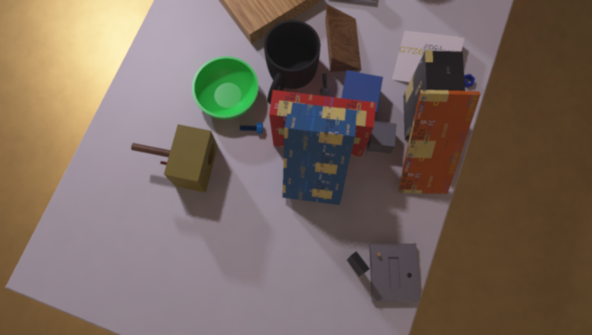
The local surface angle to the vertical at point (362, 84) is 90°.
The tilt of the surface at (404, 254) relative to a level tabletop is 0°.
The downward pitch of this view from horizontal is 74°.
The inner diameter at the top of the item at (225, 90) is 8 centimetres.
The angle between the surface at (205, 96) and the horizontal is 38°.
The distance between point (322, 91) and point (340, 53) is 6 centimetres.
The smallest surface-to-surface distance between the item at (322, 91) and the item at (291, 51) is 1 centimetre.
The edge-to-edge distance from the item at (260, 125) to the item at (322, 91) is 9 centimetres.
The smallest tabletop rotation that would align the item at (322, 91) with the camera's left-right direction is 90°.
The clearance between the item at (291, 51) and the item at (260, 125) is 3 centimetres.
